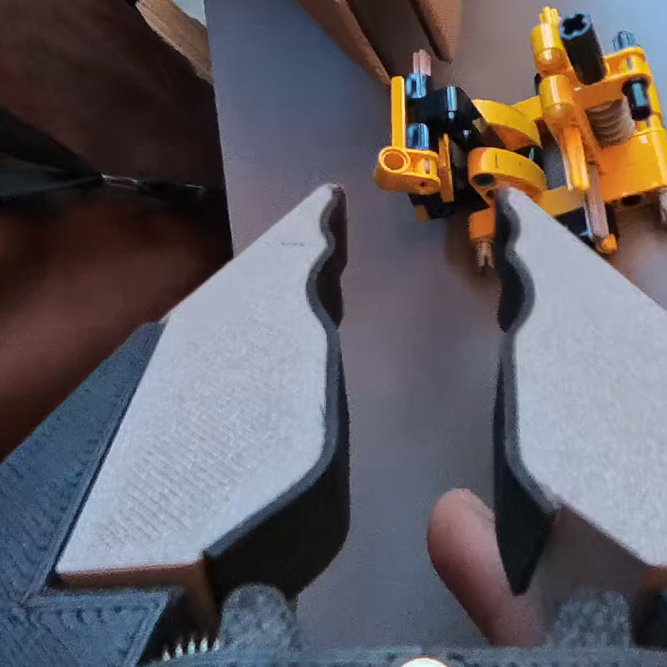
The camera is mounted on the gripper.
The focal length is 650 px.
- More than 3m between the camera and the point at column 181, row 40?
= No.
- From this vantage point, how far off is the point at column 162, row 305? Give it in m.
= 0.292
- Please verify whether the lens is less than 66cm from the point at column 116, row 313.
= Yes.
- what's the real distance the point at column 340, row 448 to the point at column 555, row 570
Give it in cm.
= 2.7
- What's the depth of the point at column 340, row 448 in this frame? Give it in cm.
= 7.9
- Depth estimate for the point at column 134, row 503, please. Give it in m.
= 0.075
